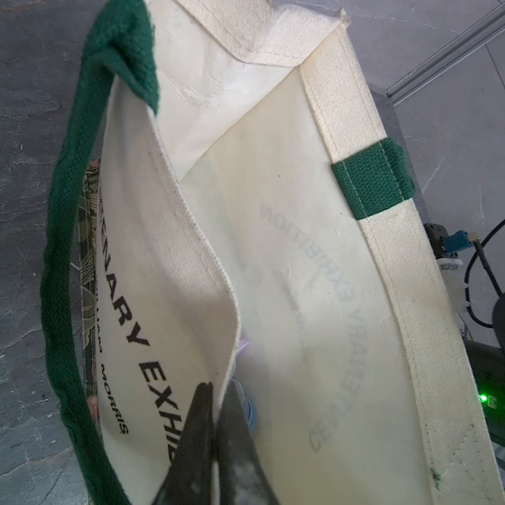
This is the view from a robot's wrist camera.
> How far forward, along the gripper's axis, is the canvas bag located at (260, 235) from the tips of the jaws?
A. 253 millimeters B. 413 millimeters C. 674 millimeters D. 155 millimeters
D.
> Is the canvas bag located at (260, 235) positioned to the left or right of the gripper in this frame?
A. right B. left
A.
